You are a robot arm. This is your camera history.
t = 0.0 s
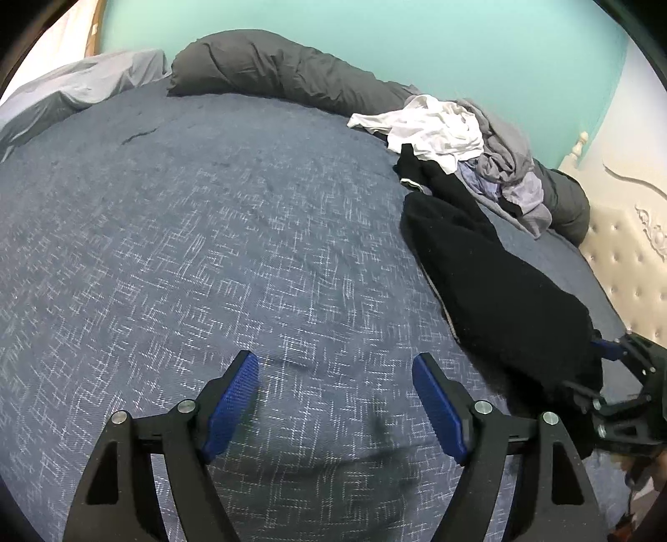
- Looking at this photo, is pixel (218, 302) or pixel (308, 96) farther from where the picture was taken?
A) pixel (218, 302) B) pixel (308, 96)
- B) pixel (308, 96)
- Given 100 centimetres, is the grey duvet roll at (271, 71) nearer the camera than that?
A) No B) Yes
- B) Yes
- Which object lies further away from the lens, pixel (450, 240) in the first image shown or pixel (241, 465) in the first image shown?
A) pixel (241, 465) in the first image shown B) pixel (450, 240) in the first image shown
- B) pixel (450, 240) in the first image shown
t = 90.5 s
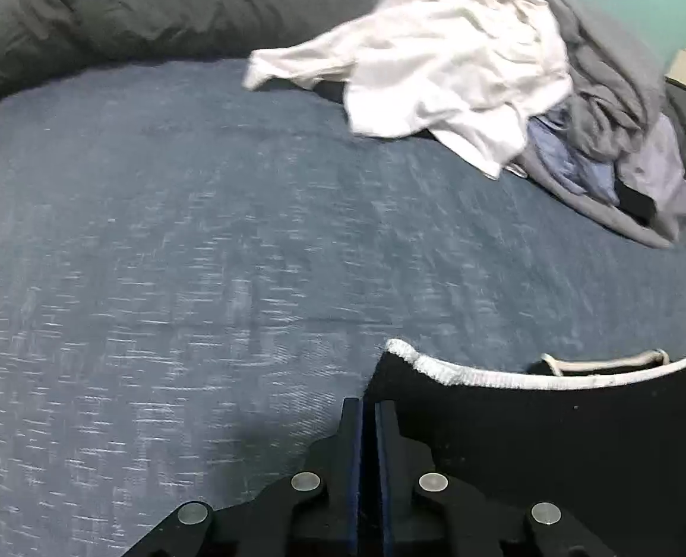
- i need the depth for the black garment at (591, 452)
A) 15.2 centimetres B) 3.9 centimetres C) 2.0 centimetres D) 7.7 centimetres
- A) 15.2 centimetres
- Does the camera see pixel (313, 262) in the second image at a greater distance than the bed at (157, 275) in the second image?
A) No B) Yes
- B) Yes
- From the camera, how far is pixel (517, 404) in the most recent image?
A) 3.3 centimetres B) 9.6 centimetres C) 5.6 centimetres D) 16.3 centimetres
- D) 16.3 centimetres
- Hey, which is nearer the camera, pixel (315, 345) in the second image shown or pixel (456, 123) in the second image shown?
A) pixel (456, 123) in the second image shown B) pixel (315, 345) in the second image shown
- B) pixel (315, 345) in the second image shown
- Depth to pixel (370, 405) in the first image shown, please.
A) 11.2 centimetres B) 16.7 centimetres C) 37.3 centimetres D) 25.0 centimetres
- B) 16.7 centimetres
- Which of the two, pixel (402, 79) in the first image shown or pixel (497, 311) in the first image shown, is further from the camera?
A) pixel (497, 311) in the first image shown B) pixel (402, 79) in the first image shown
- B) pixel (402, 79) in the first image shown
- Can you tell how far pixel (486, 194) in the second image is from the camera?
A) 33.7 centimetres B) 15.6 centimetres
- A) 33.7 centimetres
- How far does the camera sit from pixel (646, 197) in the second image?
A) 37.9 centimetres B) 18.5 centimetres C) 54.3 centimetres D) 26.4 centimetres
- A) 37.9 centimetres
